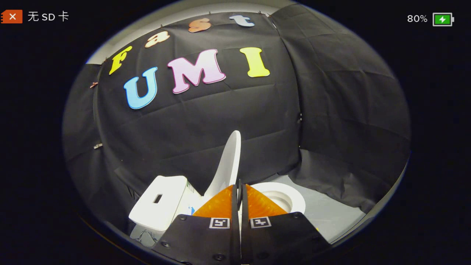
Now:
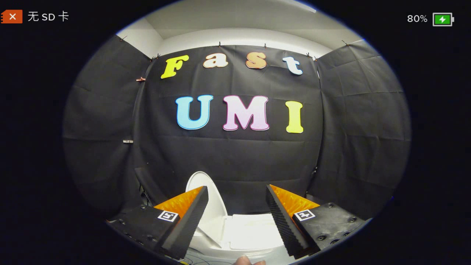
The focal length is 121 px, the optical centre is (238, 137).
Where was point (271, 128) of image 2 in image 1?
[228, 76]
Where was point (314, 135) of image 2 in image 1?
[286, 76]
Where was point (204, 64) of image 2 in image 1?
[146, 45]
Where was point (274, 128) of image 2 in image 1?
[233, 76]
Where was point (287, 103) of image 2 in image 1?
[241, 50]
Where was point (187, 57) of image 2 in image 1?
[130, 47]
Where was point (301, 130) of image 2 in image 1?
[267, 73]
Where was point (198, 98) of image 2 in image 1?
[143, 74]
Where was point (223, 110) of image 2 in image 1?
[169, 75]
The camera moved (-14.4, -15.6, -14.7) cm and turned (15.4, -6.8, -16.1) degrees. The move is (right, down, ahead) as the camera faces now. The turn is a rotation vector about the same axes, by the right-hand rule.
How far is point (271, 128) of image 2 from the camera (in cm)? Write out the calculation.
Match in image 1: (228, 76)
Lens distortion: too large to triangulate
Estimated depth: about 95.1 cm
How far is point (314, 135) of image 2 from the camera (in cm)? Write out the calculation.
Match in image 1: (286, 76)
Lens distortion: too large to triangulate
Estimated depth: about 98.1 cm
